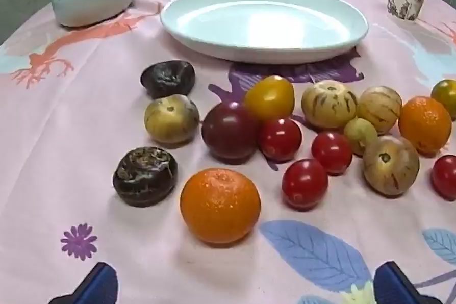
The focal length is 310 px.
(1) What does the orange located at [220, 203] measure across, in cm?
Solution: Around 4.4 cm across.
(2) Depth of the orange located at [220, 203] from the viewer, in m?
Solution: Depth: 0.162 m.
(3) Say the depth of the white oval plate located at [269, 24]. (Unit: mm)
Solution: The white oval plate located at [269, 24] sits about 375 mm away.
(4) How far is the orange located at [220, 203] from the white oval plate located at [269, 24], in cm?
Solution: approx 30.2 cm
